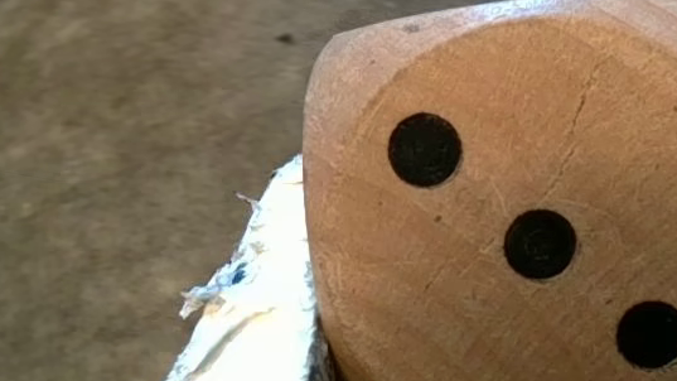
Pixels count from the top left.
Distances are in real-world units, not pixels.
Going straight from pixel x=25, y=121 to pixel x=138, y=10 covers 14 centimeters.
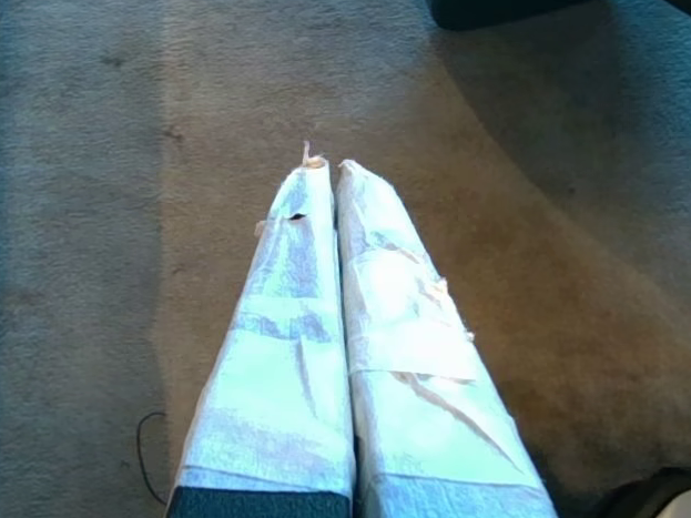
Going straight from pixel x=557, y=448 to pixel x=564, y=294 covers 14 centimeters.
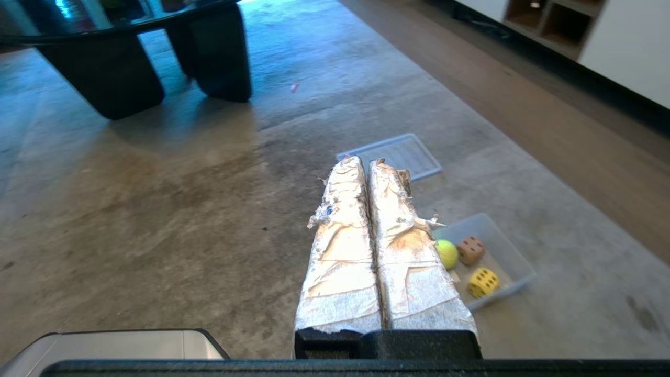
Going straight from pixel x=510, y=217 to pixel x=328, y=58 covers 104 centimeters.
